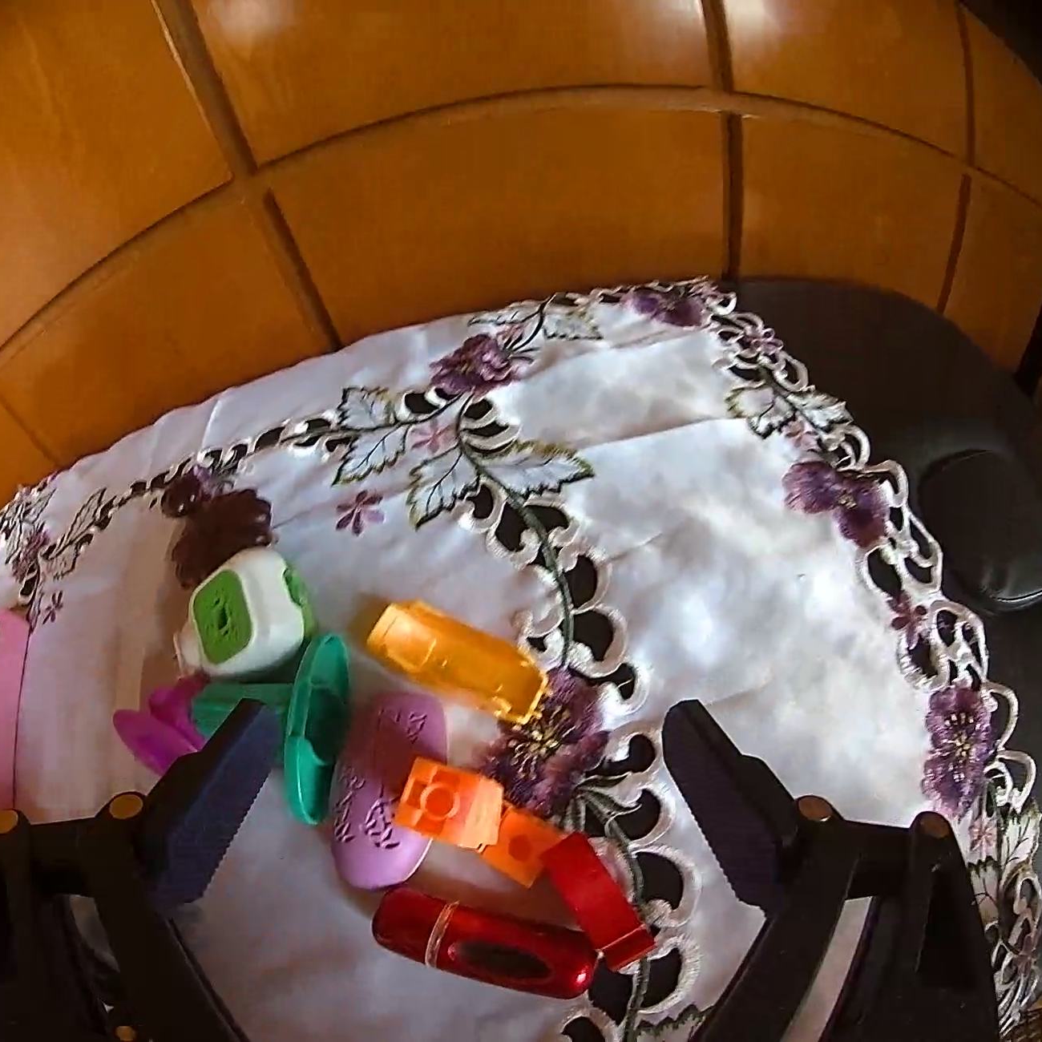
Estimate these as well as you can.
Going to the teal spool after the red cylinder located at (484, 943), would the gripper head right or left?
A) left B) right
A
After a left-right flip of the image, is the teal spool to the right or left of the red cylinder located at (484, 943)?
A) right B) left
A
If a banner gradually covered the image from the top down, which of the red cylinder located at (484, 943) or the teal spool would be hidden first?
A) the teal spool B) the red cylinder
A
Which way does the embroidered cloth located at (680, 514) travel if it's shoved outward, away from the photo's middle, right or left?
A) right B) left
A
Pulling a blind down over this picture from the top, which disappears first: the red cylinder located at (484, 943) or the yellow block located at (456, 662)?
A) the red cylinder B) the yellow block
B
